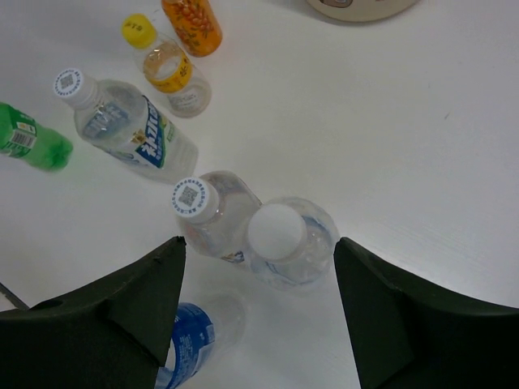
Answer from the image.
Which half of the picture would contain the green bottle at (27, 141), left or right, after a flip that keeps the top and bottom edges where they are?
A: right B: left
A
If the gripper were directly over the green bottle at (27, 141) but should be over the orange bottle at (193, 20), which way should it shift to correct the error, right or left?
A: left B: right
B
